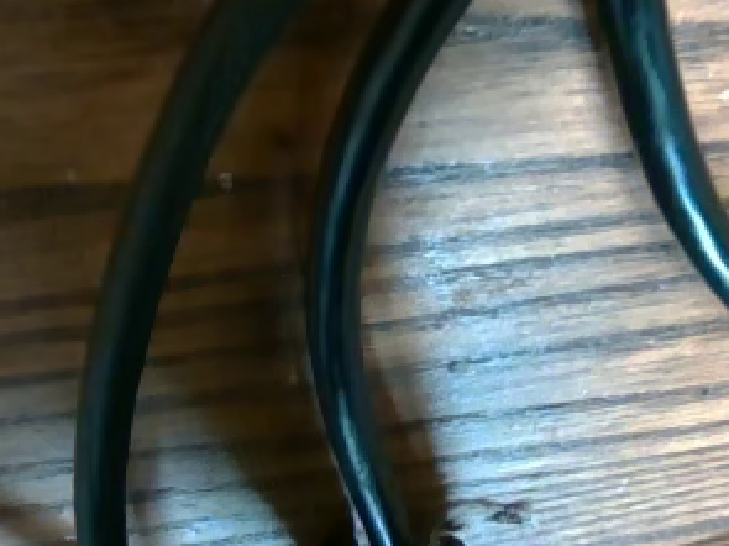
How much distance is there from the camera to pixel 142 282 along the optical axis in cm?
6.6

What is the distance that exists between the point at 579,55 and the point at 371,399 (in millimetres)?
39

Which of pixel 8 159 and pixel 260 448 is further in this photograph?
pixel 260 448

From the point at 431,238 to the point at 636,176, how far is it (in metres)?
0.019

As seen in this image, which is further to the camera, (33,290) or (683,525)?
(683,525)

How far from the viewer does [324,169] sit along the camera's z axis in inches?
2.54

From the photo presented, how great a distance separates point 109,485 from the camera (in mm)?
77

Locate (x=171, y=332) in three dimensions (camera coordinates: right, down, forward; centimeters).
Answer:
(-1.7, 0.5, 7.4)

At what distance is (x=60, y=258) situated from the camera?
2.66 inches

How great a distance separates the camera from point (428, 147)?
6.7 cm

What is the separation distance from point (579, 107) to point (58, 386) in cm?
5.3

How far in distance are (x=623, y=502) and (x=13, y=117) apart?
80 mm

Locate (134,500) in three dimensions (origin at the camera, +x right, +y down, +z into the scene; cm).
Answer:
(-2.4, 2.4, 8.4)

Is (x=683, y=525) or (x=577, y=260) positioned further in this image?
(x=683, y=525)

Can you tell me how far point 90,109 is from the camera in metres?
0.061

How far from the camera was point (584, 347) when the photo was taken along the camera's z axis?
8.2 cm

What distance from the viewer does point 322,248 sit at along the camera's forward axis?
0.222 ft

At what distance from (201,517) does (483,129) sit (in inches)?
2.04

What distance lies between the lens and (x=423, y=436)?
0.086 m

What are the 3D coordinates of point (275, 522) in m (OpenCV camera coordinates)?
(-0.010, 0.028, 0.090)
